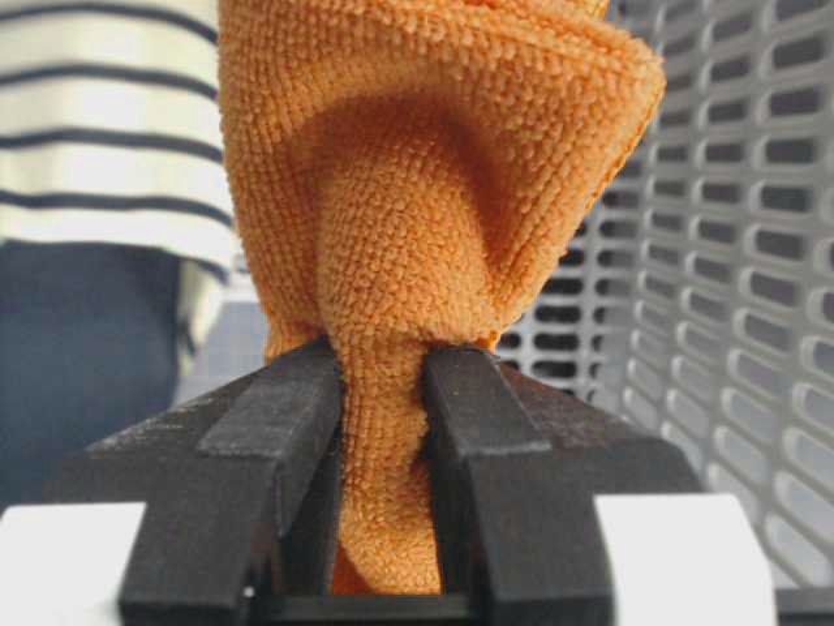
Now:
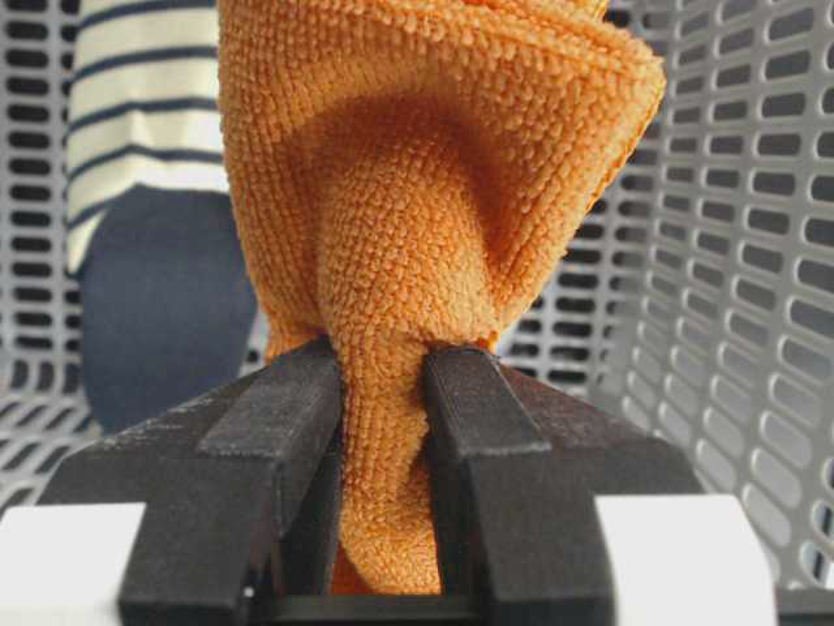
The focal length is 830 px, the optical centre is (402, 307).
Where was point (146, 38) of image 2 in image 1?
[45, 54]
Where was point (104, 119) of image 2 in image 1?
[0, 150]
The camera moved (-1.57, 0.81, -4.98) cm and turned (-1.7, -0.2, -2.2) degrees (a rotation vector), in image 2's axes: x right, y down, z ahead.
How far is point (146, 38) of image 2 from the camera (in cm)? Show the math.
Match in image 1: (45, 54)
Lens distortion: small
With the camera's turn undone = (45, 54) rotated by (1.7, 0.2, 2.2) degrees = (55, 14)
Shift in x = 55 - 146 = -91 px
Pixels from centre = 55 - 402 = -347 px
Depth = (focal length × move right - pixels from centre × move ahead) / shift = (830 × (-1.57) - (-347) × (-4.98)) / (-91) = (-1303.1 - 1728.06) / (-91) = -3031.16 / (-91) = 33.3 cm
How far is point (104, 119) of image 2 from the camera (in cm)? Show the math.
Match in image 1: (0, 150)
Lens distortion: small
With the camera's turn undone = (0, 150) rotated by (1.7, 0.2, 2.2) degrees = (8, 109)
Shift in x = 8 - 104 = -96 px
Pixels from centre = 8 - 402 = -394 px
Depth = (focal length × move right - pixels from centre × move ahead) / shift = (830 × (-1.57) - (-394) × (-4.98)) / (-96) = (-1303.1 - 1962.12) / (-96) = -3265.22 / (-96) = 34.0 cm
